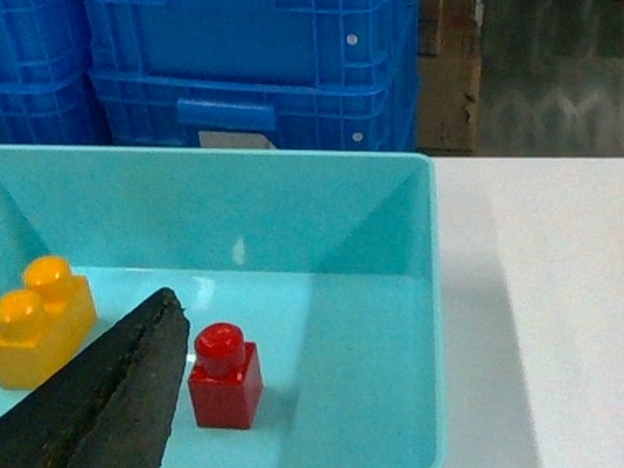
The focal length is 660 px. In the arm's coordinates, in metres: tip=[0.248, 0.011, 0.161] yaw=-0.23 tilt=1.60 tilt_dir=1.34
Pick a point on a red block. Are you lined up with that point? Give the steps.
Red block: at (224, 378)
Where the gripper would land if lowered vertically: below the image
Error right in the image ≈ -0.101 m
Error up in the image ≈ 0.171 m
Image right, in the arm's axes = (cos(yaw), sin(yaw)) = (cos(-0.23), sin(-0.23)) = (0.974, -0.228)
Image up, in the arm's axes = (-sin(yaw), cos(yaw)) = (0.228, 0.974)
Move = error right × image right + error up × image up = -0.101 × (0.974, -0.228) + 0.171 × (0.228, 0.974) = (-0.059, 0.190) m
Target = tip + move = (0.248, 0.011) + (-0.059, 0.190) = (0.189, 0.201) m
Length of the move = √((-0.059)² + 0.190²) = 0.199 m
Lined up (within 0.02 m)? 0.199 ≥ 0.02, so no
